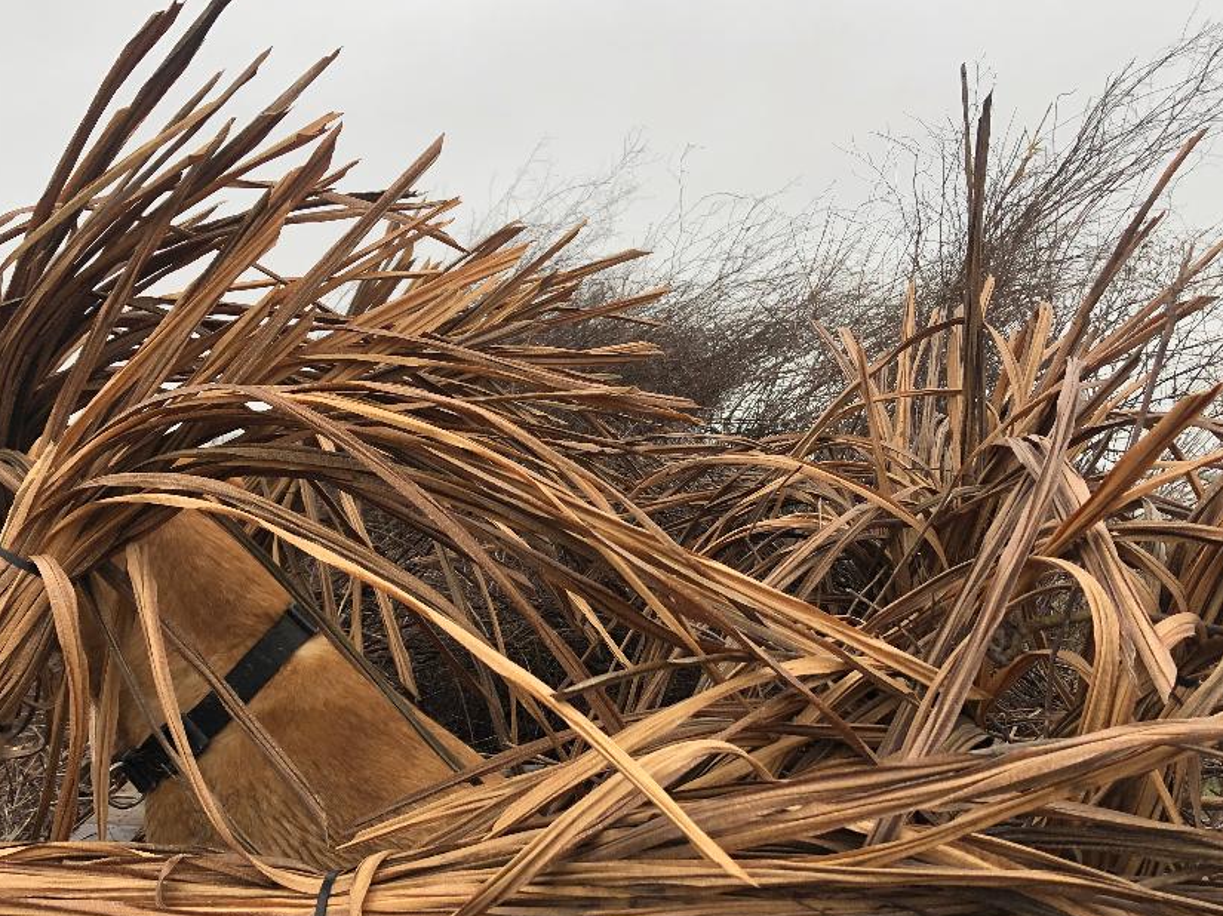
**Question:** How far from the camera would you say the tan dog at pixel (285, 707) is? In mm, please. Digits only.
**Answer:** 845

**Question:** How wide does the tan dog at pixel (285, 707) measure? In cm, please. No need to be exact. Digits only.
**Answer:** 21

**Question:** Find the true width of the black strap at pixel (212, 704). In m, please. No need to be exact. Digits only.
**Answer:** 0.02

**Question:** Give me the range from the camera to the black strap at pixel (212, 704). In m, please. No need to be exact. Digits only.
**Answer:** 0.83

